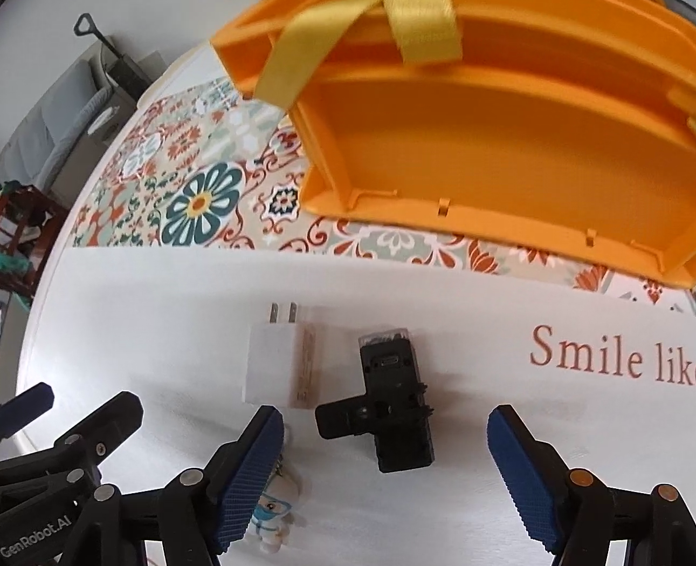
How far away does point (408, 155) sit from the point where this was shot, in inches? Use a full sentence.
The estimated depth of point (408, 155) from the camera is 6.6 in.

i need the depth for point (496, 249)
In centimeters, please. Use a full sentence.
From the viewpoint of this photo, point (496, 249) is 19.3 cm away.

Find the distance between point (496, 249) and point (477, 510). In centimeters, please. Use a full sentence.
distance from point (496, 249) to point (477, 510) is roughly 15.5 cm

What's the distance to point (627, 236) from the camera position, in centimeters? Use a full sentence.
The range from the camera to point (627, 236) is 14.9 cm.

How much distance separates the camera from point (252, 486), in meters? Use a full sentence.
The distance between the lens and point (252, 486) is 0.080 m.

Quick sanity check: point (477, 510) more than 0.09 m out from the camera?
yes

